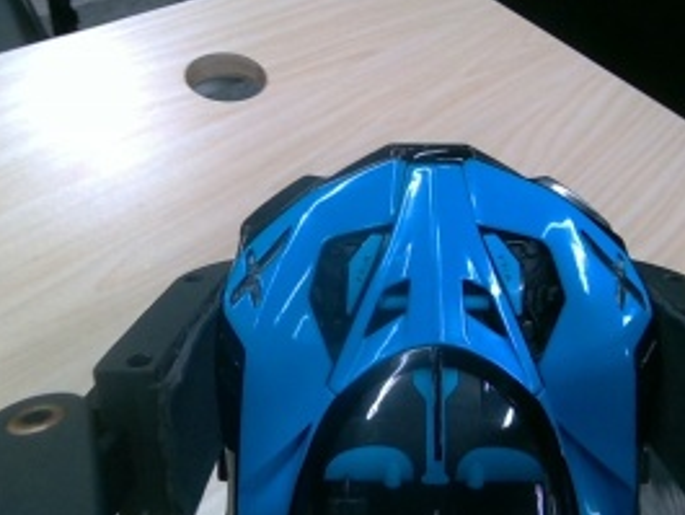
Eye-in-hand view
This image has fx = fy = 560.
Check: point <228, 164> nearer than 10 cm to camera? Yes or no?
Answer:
no
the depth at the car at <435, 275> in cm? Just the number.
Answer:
7.5
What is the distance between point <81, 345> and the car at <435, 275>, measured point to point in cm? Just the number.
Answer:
20.1
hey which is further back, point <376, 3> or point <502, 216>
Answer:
point <376, 3>
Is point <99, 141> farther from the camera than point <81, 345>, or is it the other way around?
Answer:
point <99, 141>
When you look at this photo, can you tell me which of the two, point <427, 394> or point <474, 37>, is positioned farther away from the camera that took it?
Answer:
point <474, 37>
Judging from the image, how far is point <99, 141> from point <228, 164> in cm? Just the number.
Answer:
6.8
